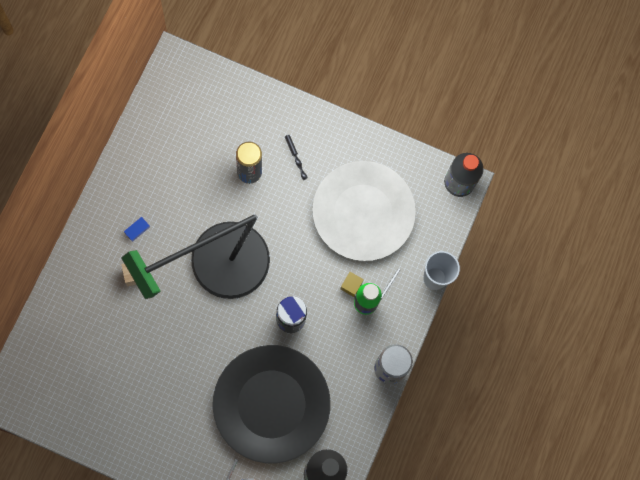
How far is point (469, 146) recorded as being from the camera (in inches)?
130.41

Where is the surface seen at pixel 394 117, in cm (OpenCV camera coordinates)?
(20.7, -34.1, 332.2)

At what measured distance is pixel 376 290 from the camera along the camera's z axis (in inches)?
93.15

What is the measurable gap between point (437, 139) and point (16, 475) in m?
1.434

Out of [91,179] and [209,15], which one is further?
[209,15]

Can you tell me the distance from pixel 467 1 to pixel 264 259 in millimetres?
1296

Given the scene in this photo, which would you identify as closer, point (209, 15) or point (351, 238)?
point (351, 238)

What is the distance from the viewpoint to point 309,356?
2.456m

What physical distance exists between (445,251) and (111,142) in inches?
29.37

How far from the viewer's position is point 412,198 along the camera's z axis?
2.518 meters

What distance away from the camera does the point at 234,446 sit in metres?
2.390

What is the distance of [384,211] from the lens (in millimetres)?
2530

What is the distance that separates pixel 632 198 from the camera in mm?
3299

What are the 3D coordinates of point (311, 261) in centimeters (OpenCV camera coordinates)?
(-1.8, 4.5, 250.2)

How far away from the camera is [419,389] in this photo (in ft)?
10.337

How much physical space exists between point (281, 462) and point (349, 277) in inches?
15.77
